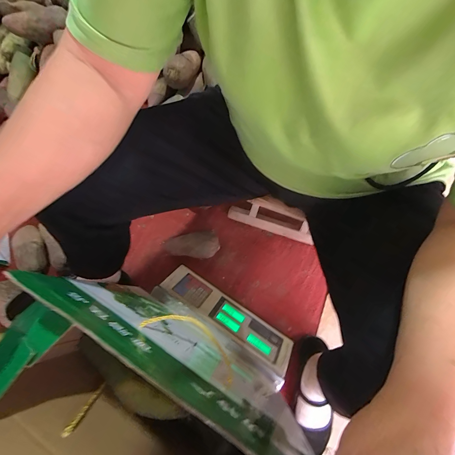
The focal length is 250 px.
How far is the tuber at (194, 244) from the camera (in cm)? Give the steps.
Edges: (162, 244), (220, 244)
True span ≈ 14.8 cm
Span in pixels = 220 − 162 = 58 px
Depth = focal length × true span ÷ span in pixels = 250 × 14.8 ÷ 58 = 63.8 cm
